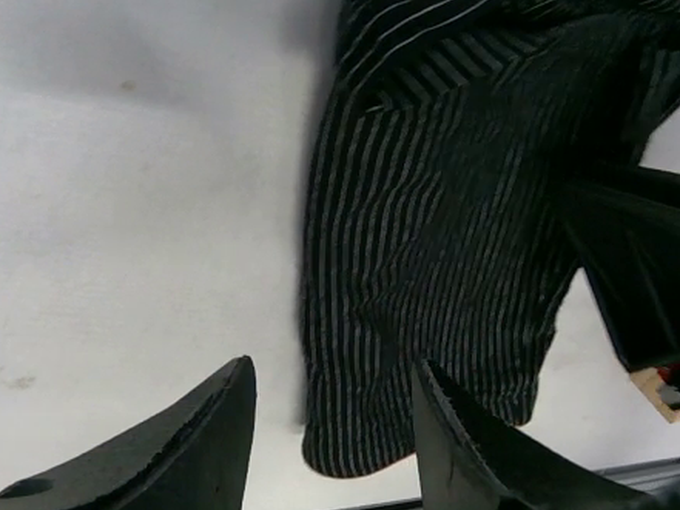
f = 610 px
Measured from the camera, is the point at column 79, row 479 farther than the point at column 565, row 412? no
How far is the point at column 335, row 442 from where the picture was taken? approx. 30.4 cm
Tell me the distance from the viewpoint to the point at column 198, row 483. approx. 9.3 cm
